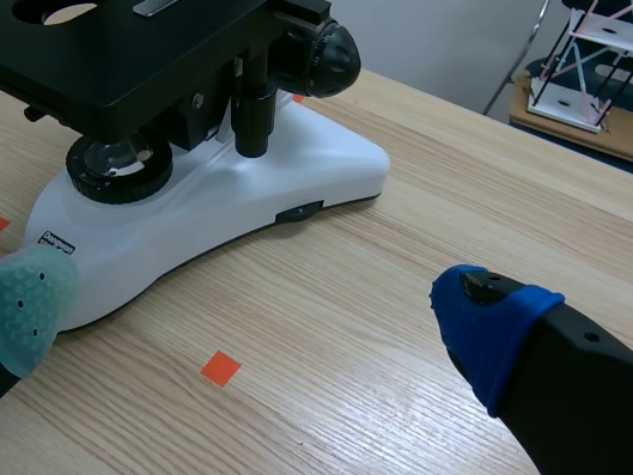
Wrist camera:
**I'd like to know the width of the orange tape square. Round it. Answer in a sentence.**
Edge to edge, the orange tape square spans 2 cm.

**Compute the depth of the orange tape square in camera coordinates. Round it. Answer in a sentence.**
The distance from the camera to the orange tape square is 31 cm.

